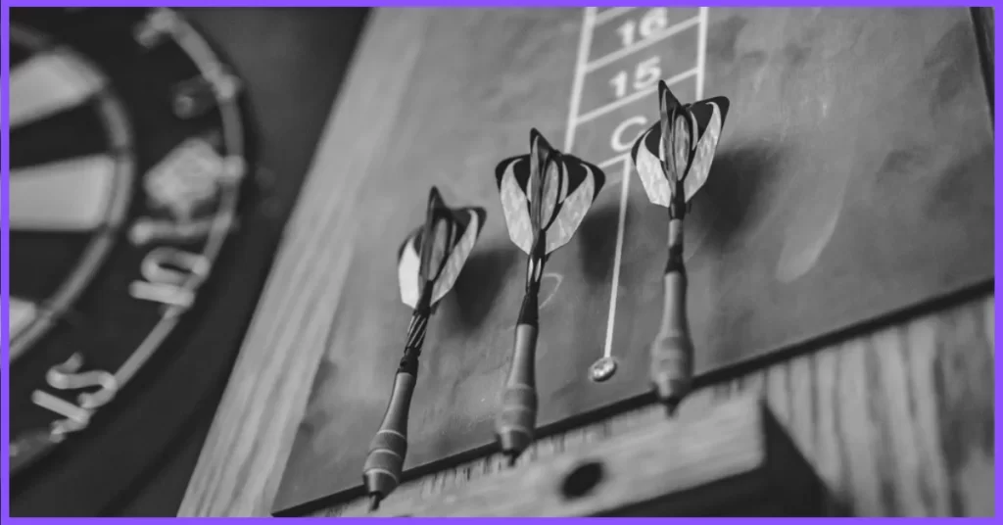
1. How far into the scene is the blurred dartboard near (x=110, y=214), counting from the camera? In inches, please.
30.3 in
